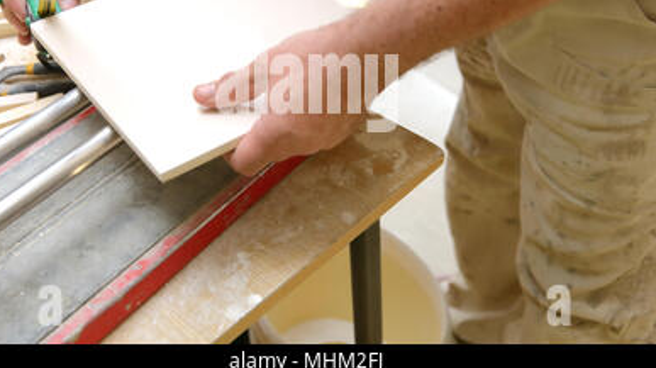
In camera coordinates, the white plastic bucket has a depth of 5.3 feet.
